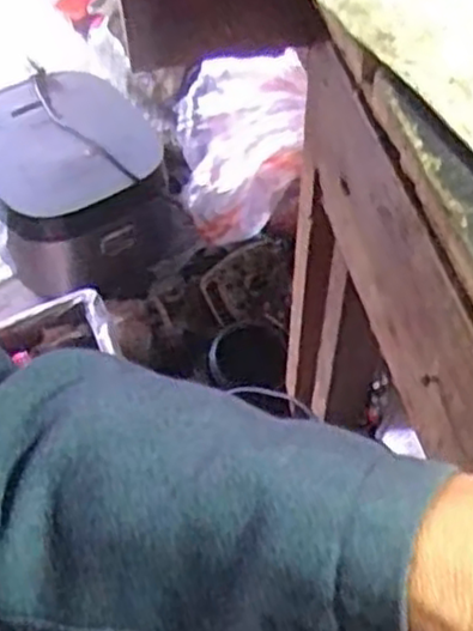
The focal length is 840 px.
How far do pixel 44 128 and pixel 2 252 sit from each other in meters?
0.220

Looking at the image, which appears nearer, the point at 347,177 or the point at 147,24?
the point at 347,177

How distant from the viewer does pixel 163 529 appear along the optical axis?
10.36 inches

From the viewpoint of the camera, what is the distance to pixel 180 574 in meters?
0.267

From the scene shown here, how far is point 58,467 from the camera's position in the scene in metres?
0.284

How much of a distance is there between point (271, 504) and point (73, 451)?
2.82 inches

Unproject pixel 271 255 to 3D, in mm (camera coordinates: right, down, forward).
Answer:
(52, -89, 1245)

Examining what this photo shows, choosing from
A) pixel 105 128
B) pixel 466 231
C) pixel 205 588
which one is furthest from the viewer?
pixel 105 128

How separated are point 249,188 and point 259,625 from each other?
956mm

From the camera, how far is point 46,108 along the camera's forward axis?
48.33 inches

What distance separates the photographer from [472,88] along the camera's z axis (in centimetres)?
38.5

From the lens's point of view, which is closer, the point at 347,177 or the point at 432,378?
the point at 432,378

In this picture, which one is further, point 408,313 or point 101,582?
point 408,313

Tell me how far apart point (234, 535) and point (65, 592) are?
69 mm

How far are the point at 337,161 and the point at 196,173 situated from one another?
68.3cm

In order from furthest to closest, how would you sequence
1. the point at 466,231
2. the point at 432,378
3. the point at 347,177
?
1. the point at 347,177
2. the point at 432,378
3. the point at 466,231

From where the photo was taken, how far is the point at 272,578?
0.814 ft

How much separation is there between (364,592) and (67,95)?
1.094 m

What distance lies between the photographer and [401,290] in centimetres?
49.9

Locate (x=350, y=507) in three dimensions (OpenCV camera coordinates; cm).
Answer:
(3.2, 5.3, 24.0)

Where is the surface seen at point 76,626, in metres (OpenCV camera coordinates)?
(-0.053, 0.102, 0.293)

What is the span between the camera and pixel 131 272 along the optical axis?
4.229ft

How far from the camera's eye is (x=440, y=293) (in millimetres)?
430
